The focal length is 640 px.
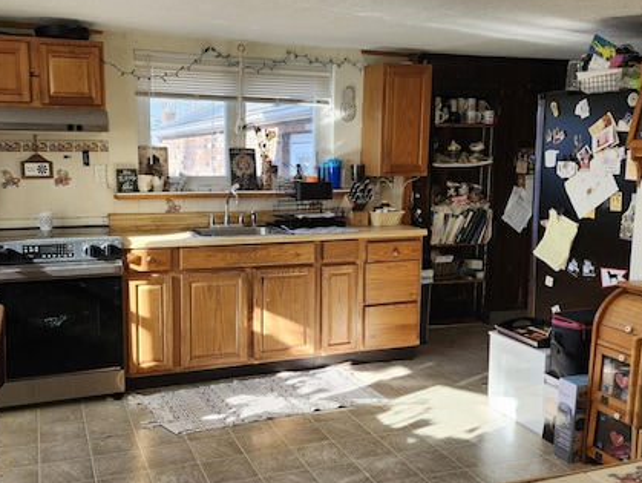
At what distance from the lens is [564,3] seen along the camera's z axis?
3513 mm

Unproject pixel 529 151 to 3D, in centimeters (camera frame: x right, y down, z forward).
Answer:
(184, -80, 582)

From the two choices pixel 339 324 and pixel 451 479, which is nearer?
pixel 451 479

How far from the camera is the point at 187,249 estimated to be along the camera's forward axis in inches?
158

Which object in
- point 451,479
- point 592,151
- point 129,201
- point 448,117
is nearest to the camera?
point 451,479

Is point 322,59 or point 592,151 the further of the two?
point 322,59

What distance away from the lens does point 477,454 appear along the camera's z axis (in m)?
3.32

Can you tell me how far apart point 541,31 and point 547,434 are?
255 centimetres

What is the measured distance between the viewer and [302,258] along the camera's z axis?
14.4ft

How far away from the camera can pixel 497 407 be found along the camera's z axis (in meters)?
3.86

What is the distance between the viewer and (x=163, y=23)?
13.3ft

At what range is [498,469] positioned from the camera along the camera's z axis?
125 inches

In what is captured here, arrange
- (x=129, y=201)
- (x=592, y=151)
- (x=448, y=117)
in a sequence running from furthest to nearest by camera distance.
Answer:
(x=448, y=117) → (x=129, y=201) → (x=592, y=151)

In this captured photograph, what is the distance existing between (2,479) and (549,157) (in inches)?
135

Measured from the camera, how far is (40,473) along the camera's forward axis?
118 inches

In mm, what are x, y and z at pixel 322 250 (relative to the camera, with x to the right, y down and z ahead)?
(7, 63, 4438)

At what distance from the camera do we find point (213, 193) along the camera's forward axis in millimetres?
4687

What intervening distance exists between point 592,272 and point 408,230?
1.31 metres

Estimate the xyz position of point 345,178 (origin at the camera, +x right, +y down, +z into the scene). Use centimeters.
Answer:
(19, -50, 511)

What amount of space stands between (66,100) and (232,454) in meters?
2.35

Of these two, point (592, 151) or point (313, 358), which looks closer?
point (592, 151)

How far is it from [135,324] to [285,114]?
2.02m

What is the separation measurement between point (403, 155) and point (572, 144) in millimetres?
1461
